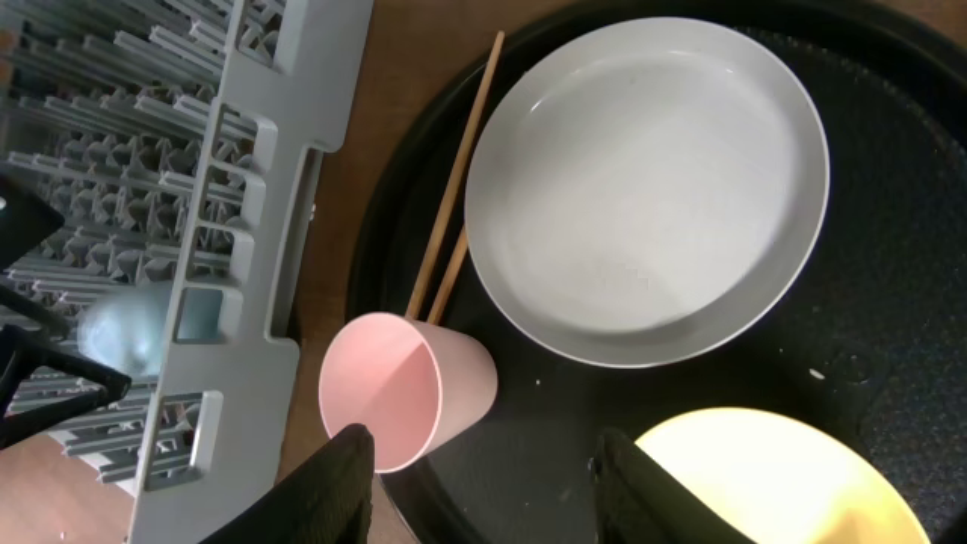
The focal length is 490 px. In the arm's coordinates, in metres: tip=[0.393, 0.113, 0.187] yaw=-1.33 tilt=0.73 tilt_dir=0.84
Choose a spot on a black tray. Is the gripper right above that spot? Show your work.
Black tray: at (868, 322)
Going straight down, the gripper lands at: (641, 383)
Gap right in the image ≈ 0.101 m
Gap up in the image ≈ 0.030 m
Image right, in the arm's axes = (cos(yaw), sin(yaw)) = (cos(-1.33), sin(-1.33)) = (0.238, -0.971)
Image up, in the arm's axes = (-sin(yaw), cos(yaw)) = (0.971, 0.238)
Move = gap right × image right + gap up × image up = 0.101 × (0.238, -0.971) + 0.030 × (0.971, 0.238) = (0.053, -0.091) m
Goal = tip + move = (0.393, 0.113) + (0.053, -0.091) = (0.446, 0.022) m
Distance to move = √(0.053² + (-0.091)²) = 0.105 m
Lined up (within 0.02 m)? 0.105 ≥ 0.02, so no
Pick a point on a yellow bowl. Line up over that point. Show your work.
Yellow bowl: at (787, 484)
Going straight down, the gripper lands at: (641, 383)
Gap right in the image ≈ 0.064 m
Gap up in the image ≈ -0.044 m
Image right, in the arm's axes = (cos(yaw), sin(yaw)) = (cos(-1.33), sin(-1.33)) = (0.238, -0.971)
Image up, in the arm's axes = (-sin(yaw), cos(yaw)) = (0.971, 0.238)
Move = gap right × image right + gap up × image up = 0.064 × (0.238, -0.971) + (-0.044) × (0.971, 0.238) = (-0.027, -0.073) m
Goal = tip + move = (0.393, 0.113) + (-0.027, -0.073) = (0.366, 0.040) m
Distance to move = √((-0.027)² + (-0.073)²) = 0.078 m
Lined up already (within 0.02 m)? 0.078 ≥ 0.02, so no
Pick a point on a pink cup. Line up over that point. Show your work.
Pink cup: at (408, 378)
Going straight down, the gripper lands at: (641, 383)
Gap right in the image ≈ -0.124 m
Gap up in the image ≈ 0.001 m
Image right, in the arm's axes = (cos(yaw), sin(yaw)) = (cos(-1.33), sin(-1.33)) = (0.238, -0.971)
Image up, in the arm's axes = (-sin(yaw), cos(yaw)) = (0.971, 0.238)
Move = gap right × image right + gap up × image up = -0.124 × (0.238, -0.971) + 0.001 × (0.971, 0.238) = (-0.029, 0.121) m
Goal = tip + move = (0.393, 0.113) + (-0.029, 0.121) = (0.364, 0.234) m
Distance to move = √((-0.029)² + 0.121²) = 0.124 m
Lined up already (within 0.02 m)? 0.124 ≥ 0.02, so no
